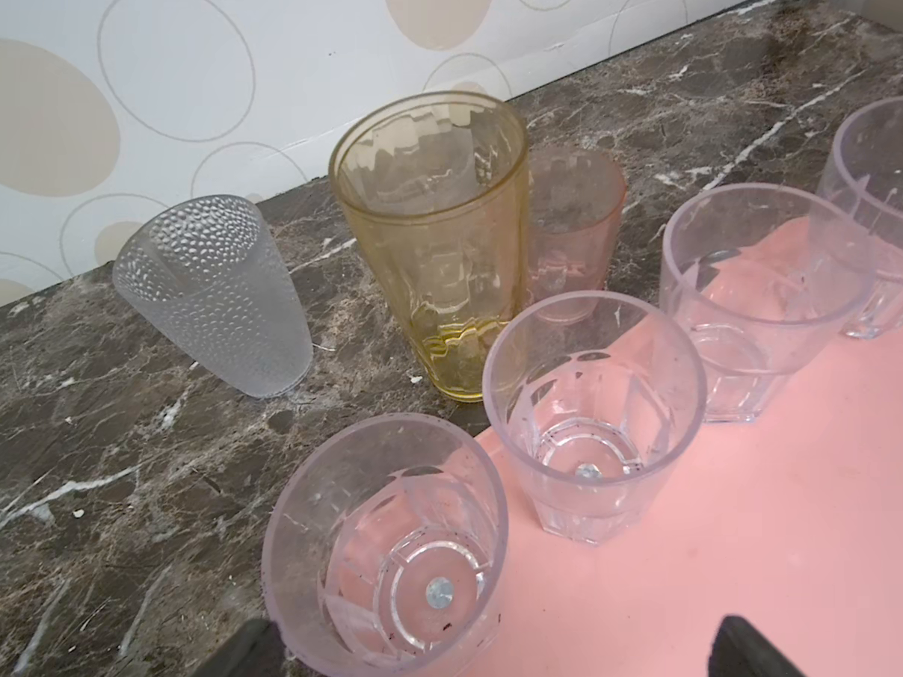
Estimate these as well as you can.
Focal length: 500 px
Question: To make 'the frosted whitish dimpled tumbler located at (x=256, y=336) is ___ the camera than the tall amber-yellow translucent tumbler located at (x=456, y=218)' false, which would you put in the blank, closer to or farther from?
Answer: closer to

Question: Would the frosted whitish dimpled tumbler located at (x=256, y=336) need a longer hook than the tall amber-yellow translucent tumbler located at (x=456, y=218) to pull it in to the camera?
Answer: yes

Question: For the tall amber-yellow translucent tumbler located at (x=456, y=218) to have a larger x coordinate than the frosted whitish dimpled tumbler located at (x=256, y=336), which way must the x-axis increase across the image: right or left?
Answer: right

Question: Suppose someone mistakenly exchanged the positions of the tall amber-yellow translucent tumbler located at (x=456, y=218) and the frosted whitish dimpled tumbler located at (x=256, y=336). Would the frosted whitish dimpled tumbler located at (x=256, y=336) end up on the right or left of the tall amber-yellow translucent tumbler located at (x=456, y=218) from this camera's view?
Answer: right

